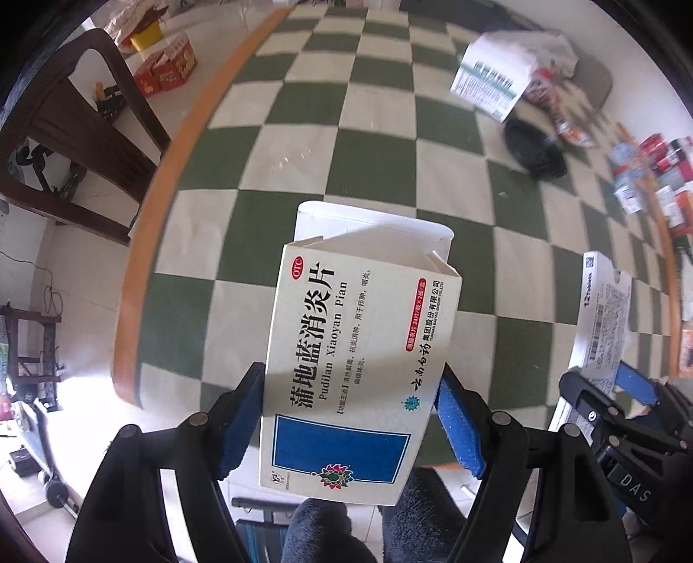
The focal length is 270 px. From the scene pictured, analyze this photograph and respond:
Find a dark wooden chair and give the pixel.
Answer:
(73, 126)

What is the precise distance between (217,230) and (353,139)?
0.148 metres

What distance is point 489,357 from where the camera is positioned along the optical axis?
0.191 meters

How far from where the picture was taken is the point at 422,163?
21.8 centimetres

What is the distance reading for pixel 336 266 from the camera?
9.5 cm

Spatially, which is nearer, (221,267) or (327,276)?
(327,276)

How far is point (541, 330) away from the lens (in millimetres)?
197

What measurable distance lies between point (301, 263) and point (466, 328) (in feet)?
0.504

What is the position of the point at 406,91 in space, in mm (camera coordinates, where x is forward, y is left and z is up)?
(235, -68, 235)

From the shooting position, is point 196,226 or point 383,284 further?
point 196,226

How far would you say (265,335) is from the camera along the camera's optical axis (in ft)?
0.616

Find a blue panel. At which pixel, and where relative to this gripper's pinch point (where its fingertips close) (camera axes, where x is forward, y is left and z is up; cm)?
(339, 446), offset (-3.3, 0.3, -2.8)

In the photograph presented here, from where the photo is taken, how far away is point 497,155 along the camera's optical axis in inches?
8.91

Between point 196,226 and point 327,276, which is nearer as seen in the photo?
point 327,276

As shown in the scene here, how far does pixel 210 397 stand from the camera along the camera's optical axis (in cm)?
17.8

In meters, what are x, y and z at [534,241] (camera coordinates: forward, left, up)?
(0.211, -0.184, 0.053)

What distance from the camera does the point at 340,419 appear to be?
9.8cm

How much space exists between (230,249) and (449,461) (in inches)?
9.95

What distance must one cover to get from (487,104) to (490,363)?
29.7 cm
